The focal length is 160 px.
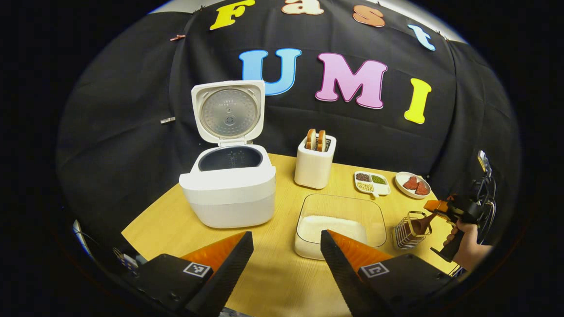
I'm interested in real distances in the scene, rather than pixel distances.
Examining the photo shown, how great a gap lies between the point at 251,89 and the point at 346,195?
1.725 feet

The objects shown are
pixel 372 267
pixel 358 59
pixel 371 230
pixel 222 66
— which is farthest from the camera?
pixel 222 66

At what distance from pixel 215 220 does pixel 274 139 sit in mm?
581

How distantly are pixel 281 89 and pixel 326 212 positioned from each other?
0.65 m

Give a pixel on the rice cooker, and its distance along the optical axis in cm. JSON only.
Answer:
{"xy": [228, 187], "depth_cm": 28.9}

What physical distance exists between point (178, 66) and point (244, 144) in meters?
0.79

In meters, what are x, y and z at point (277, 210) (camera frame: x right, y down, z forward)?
(-0.014, 0.183, 0.461)

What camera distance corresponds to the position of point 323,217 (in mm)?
398

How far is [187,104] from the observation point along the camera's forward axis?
0.79 metres

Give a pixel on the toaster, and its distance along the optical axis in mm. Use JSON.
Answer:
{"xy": [314, 166], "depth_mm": 513}

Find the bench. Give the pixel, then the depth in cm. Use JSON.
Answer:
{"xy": [274, 271], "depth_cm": 26.4}

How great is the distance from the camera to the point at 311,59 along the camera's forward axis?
0.60m

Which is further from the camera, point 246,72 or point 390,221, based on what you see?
point 246,72

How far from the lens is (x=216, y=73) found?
0.71 m

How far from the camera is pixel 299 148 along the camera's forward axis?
1.714 feet

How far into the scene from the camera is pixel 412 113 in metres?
0.56

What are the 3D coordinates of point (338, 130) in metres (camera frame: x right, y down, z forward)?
(0.283, -0.161, 0.734)

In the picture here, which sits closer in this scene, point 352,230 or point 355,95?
point 352,230

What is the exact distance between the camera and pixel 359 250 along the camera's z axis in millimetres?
91

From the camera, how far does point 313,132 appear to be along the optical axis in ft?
1.82
